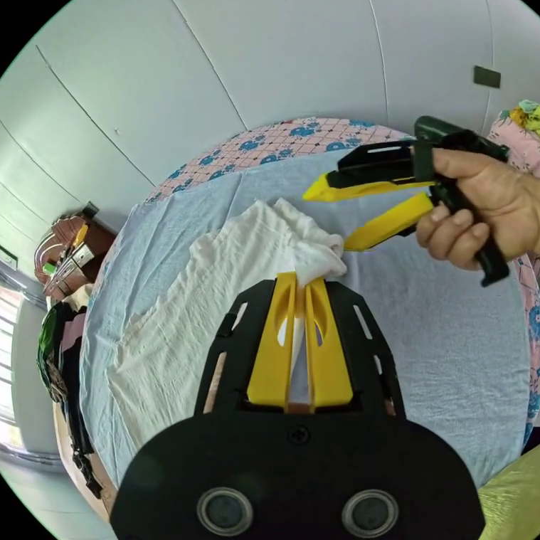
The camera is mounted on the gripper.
- So which is further, the spot at column 270, row 440 or the spot at column 349, row 144?
- The spot at column 349, row 144
- Kindly provide the distance between the spot at column 349, row 144 and the spot at column 270, row 440. (in cm) No need to be exact.
- Approx. 63 cm
- the depth at the spot at column 238, row 233, in cm? No need to be exact.
- Approx. 44 cm
- When you look at this picture and think about how far things are from the camera, which would you say is nearer, the spot at column 367, row 209 or the spot at column 366, row 380?
- The spot at column 366, row 380
